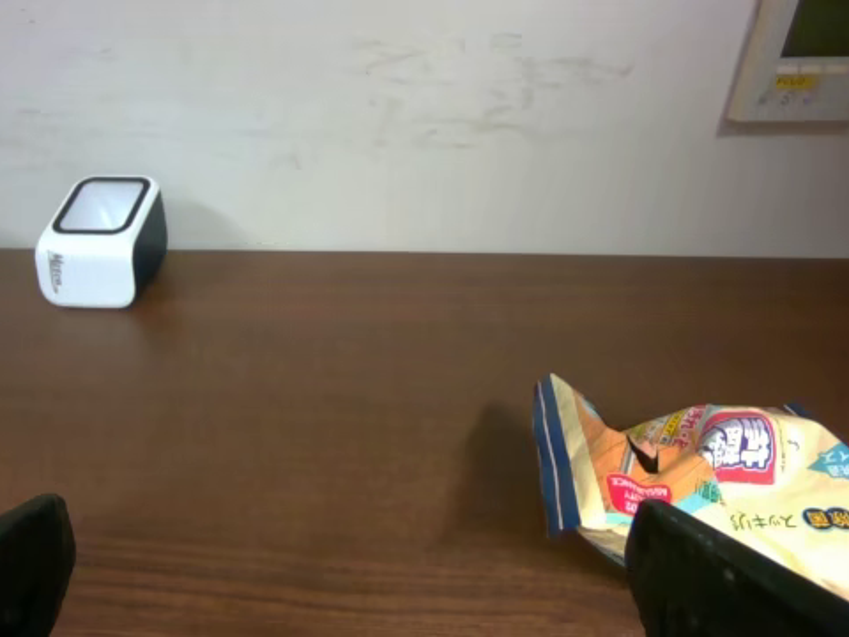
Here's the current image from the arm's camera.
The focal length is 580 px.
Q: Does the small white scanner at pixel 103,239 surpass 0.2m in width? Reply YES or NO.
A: NO.
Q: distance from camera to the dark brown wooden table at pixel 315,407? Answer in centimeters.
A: ~39.7cm.
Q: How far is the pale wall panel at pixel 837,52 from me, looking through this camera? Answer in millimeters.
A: ~520mm.
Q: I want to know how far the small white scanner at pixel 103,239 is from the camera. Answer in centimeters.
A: ~50.3cm.
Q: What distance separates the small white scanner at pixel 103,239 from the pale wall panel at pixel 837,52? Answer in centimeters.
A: ~68.5cm.
